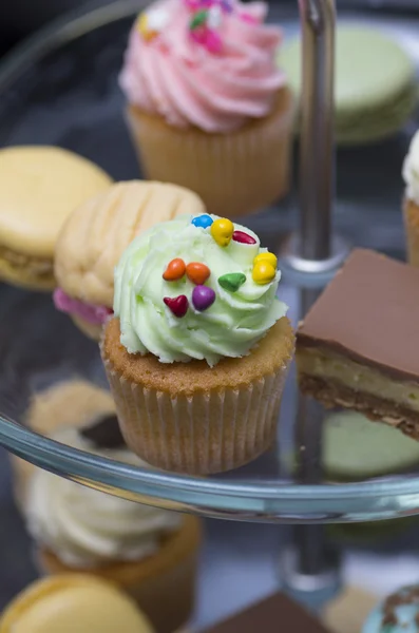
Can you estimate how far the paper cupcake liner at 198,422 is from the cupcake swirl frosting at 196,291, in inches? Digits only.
1.4
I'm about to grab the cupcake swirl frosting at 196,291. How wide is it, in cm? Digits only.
3.8
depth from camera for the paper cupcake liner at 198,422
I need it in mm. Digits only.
362
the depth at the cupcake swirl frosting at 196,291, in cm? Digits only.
34.5
